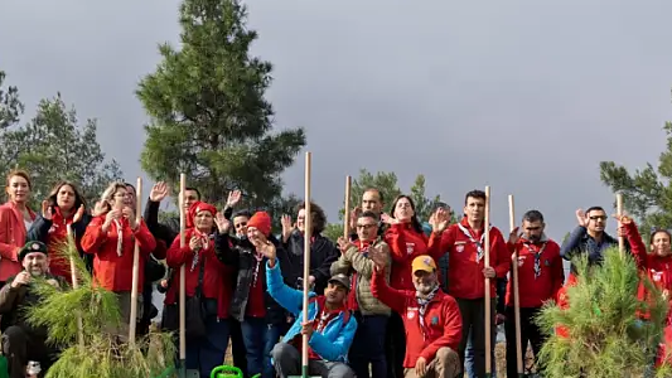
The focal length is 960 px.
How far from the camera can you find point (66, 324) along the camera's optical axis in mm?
7651

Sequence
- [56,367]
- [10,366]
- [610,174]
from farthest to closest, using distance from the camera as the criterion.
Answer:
1. [610,174]
2. [10,366]
3. [56,367]

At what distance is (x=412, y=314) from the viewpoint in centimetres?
912

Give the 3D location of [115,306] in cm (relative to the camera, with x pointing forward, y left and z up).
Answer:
(768, 178, -95)

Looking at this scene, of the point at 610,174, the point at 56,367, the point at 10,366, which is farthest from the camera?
the point at 610,174

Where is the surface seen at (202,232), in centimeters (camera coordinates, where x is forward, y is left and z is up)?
(972, 136, -44)

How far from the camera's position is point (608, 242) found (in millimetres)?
10548

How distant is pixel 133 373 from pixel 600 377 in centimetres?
362

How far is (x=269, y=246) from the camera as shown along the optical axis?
9.60 metres

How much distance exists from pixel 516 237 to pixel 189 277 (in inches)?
136

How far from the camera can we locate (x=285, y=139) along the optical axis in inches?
907

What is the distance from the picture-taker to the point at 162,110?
22.6m

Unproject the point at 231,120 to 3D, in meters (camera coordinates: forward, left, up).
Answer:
(22.74, 2.47, 1.61)

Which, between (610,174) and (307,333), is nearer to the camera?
(307,333)

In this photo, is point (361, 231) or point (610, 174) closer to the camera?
point (361, 231)

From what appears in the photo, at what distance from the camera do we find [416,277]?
358 inches

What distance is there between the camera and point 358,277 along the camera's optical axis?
966 centimetres

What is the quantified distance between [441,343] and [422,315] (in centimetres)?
35

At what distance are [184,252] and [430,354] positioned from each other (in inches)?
106

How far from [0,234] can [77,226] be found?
78 centimetres

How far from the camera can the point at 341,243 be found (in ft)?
32.4

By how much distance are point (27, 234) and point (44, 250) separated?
75cm

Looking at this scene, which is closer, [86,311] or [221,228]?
[86,311]
